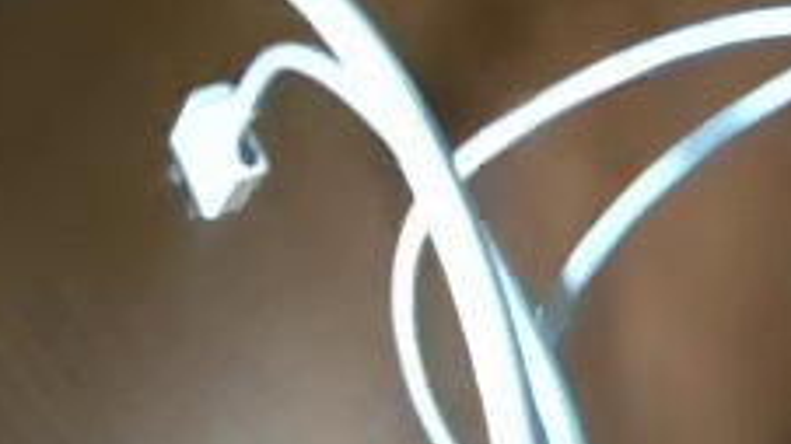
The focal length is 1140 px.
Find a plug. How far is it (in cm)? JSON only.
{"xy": [222, 166], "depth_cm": 21.6}
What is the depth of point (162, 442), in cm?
20.9
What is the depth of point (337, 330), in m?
0.212
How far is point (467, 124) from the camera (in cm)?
21.8
